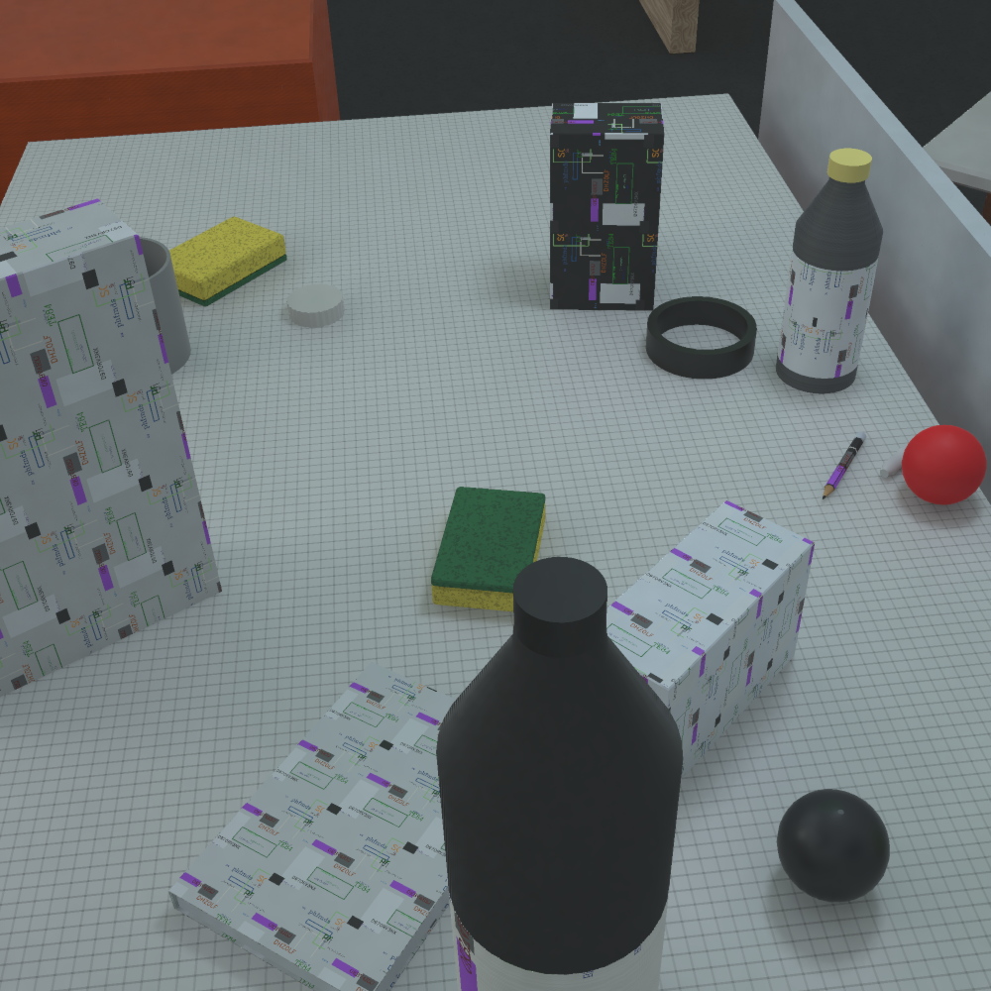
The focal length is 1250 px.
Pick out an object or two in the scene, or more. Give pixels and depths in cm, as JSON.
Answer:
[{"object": "pencil", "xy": [844, 464], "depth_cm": 92.2}]

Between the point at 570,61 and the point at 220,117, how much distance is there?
83.65 inches

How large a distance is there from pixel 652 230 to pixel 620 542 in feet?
1.05

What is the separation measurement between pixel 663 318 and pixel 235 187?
1.701 ft

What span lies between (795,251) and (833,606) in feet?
0.96

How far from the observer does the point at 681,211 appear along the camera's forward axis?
4.100 ft

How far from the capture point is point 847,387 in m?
1.01

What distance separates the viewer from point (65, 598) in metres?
0.77

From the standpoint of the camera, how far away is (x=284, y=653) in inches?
31.54

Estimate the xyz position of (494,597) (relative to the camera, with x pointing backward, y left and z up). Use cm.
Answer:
(-81.5, 0.1, -6.6)

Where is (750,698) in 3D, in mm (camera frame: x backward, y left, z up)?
(-753, -154, -123)

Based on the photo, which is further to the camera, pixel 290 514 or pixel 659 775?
pixel 290 514

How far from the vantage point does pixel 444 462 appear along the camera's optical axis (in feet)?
3.11

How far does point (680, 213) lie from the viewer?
124.6cm

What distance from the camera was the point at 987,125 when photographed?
6.783ft

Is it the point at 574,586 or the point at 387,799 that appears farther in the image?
the point at 387,799

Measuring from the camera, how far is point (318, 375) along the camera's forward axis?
3.425ft

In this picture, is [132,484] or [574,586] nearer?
[574,586]
